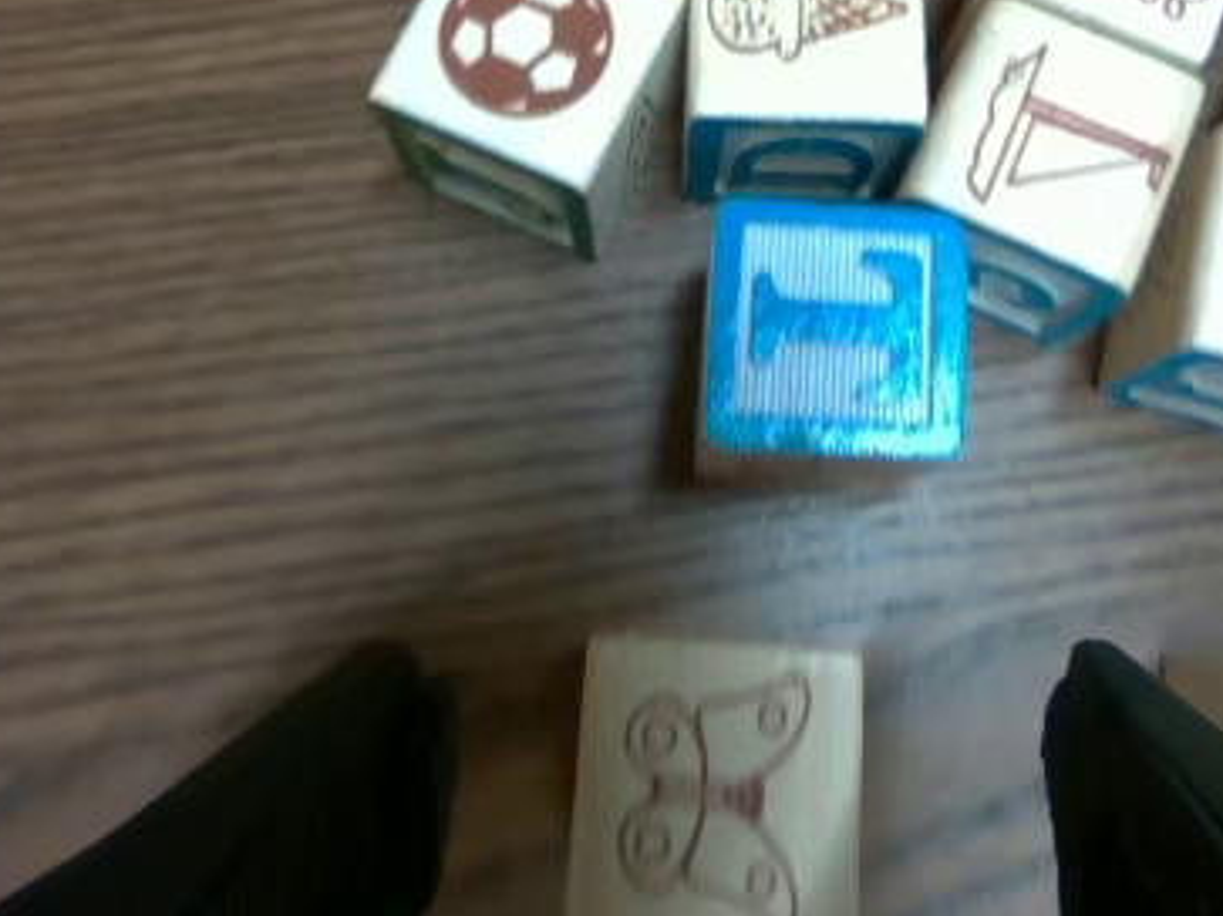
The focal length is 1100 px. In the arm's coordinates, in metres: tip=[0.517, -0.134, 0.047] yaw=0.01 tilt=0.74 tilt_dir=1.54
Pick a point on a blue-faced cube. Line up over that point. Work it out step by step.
Blue-faced cube: at (837, 298)
Spot straight below the gripper: (693, 689)
Offset right in the picture ≈ 0.015 m
Offset up in the picture ≈ 0.044 m
Picture right, in the arm's axes = (cos(yaw), sin(yaw)) = (cos(0.01), sin(0.01)) = (1.000, 0.010)
Picture up, in the arm's axes = (-sin(yaw), cos(yaw)) = (-0.010, 1.000)
Move = offset right × picture right + offset up × picture up = 0.015 × (1.000, 0.010) + 0.044 × (-0.010, 1.000) = (0.015, 0.044) m
New position = tip + move = (0.517, -0.134) + (0.015, 0.044) = (0.532, -0.090) m
Length of the move = √(0.015² + 0.044²) = 0.046 m
Lined up before the move (within 0.02 m)? 0.046 ≥ 0.02, so no
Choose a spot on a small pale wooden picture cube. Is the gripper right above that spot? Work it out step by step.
Small pale wooden picture cube: at (523, 82)
Spot straight below the gripper: (693, 689)
Offset right in the picture ≈ -0.022 m
Offset up in the picture ≈ 0.069 m
Picture right, in the arm's axes = (cos(yaw), sin(yaw)) = (cos(0.01), sin(0.01)) = (1.000, 0.010)
Picture up, in the arm's axes = (-sin(yaw), cos(yaw)) = (-0.010, 1.000)
Move = offset right × picture right + offset up × picture up = -0.022 × (1.000, 0.010) + 0.069 × (-0.010, 1.000) = (-0.023, 0.069) m
New position = tip + move = (0.517, -0.134) + (-0.023, 0.069) = (0.494, -0.065) m
Length of the move = √((-0.023)² + 0.069²) = 0.073 m
Lined up (within 0.02 m)? 0.073 ≥ 0.02, so no
